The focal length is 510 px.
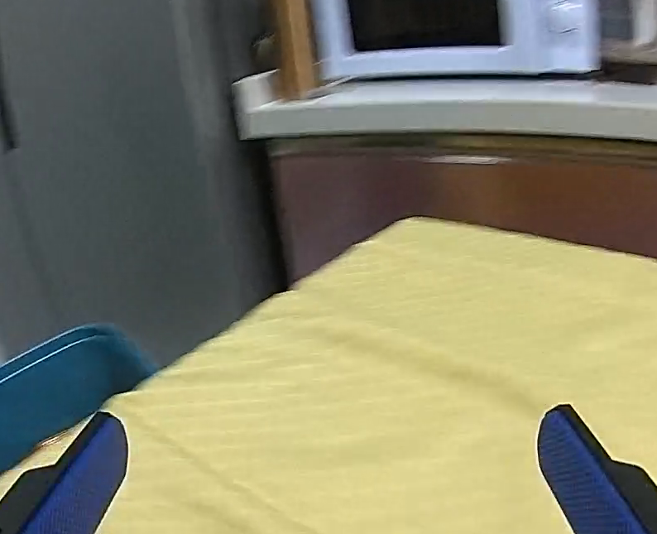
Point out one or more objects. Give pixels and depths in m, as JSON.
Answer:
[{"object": "yellow tablecloth", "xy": [409, 406], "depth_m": 0.254}]

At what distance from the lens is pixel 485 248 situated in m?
0.398

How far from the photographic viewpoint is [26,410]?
1.451 ft

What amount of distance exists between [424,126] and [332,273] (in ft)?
1.053

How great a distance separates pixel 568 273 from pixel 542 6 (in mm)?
535

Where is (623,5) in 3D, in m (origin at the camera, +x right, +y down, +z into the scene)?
(0.593, -0.529, 0.797)

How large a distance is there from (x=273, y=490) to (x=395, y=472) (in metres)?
0.056

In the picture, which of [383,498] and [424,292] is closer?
[383,498]

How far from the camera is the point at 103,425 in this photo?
99 millimetres

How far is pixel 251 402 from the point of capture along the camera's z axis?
272mm

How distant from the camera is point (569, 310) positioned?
30.7 centimetres

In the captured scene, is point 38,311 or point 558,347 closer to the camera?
point 558,347

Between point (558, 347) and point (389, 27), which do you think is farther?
point (389, 27)

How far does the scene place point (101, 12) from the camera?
626 mm

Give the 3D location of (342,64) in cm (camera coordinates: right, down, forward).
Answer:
(2.4, -35.1, 83.1)

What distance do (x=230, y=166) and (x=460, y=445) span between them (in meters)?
0.592

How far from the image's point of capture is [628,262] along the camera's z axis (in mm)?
343

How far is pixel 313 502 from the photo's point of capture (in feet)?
0.675
